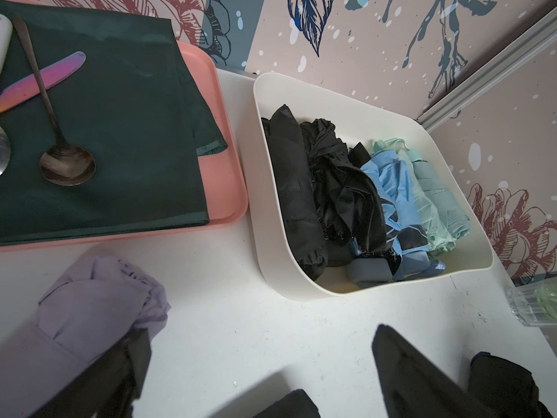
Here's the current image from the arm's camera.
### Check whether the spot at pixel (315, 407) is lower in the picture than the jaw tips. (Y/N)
Y.

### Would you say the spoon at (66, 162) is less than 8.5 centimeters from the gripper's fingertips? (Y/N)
N.

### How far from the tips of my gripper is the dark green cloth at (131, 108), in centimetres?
I'd put it at 26.5 centimeters.

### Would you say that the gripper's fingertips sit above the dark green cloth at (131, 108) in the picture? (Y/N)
N.

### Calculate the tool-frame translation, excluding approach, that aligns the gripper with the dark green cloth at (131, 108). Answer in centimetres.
Go 14.4 centimeters left and 5.7 centimeters up.

